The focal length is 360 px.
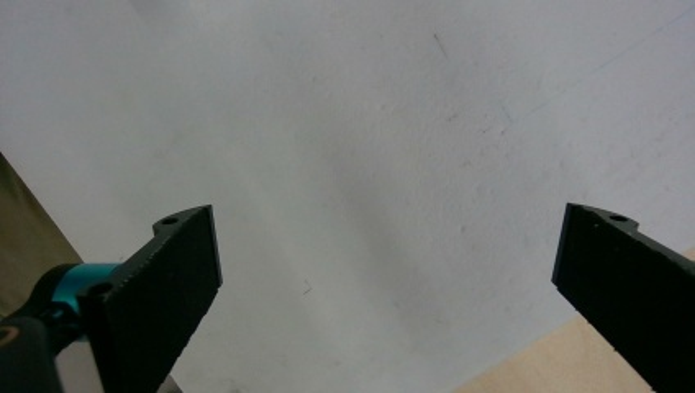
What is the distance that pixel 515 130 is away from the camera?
201 mm

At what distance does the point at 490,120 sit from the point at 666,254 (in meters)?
0.145

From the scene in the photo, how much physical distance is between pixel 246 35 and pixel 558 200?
0.651ft

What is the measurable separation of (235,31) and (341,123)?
0.076m

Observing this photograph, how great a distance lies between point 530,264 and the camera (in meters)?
0.208

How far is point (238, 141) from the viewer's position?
198 mm

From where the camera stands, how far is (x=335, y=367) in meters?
0.212

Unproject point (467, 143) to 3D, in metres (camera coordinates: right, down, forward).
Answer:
(0.068, -0.030, 0.201)

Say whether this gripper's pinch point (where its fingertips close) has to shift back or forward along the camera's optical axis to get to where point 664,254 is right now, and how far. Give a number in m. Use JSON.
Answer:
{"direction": "back", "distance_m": 0.046}

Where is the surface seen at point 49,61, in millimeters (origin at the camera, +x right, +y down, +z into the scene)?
(-161, -73, 192)

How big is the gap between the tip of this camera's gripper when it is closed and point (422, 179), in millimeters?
97

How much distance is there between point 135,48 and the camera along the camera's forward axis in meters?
0.192

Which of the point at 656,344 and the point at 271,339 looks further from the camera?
the point at 271,339

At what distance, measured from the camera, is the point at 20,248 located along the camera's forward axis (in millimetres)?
210

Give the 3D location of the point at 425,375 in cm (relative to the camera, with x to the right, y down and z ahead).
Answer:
(4.7, 10.9, 21.4)

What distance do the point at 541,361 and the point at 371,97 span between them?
195mm

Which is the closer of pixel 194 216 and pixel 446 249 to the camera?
pixel 194 216

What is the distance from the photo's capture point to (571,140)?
20.2 cm

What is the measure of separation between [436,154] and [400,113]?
0.031 metres

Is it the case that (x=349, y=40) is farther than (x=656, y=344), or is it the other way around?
(x=349, y=40)

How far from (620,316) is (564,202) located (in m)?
0.147

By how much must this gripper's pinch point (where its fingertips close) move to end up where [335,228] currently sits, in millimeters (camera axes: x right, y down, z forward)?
(-16, 12, 92)

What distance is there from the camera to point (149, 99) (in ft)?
0.639

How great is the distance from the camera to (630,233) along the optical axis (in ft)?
0.246

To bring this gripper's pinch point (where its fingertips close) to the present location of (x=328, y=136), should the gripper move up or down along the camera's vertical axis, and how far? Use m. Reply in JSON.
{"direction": "up", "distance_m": 0.040}

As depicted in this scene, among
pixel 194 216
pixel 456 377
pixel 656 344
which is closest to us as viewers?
pixel 656 344

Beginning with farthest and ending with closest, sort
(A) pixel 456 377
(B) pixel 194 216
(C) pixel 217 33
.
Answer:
1. (A) pixel 456 377
2. (C) pixel 217 33
3. (B) pixel 194 216
